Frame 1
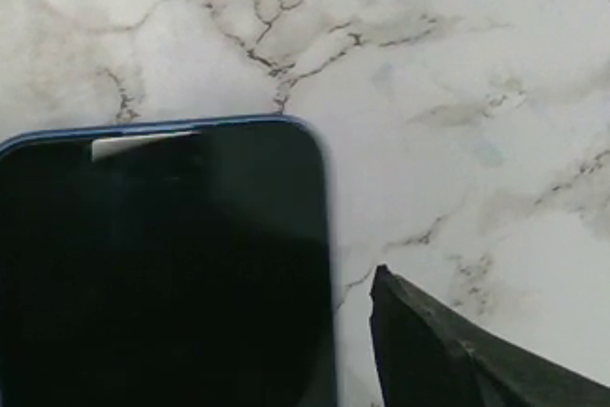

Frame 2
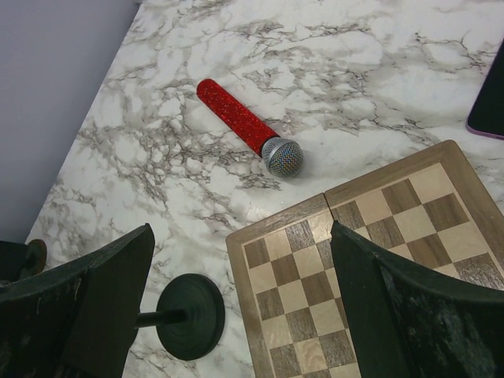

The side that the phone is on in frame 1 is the left.
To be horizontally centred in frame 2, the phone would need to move left.
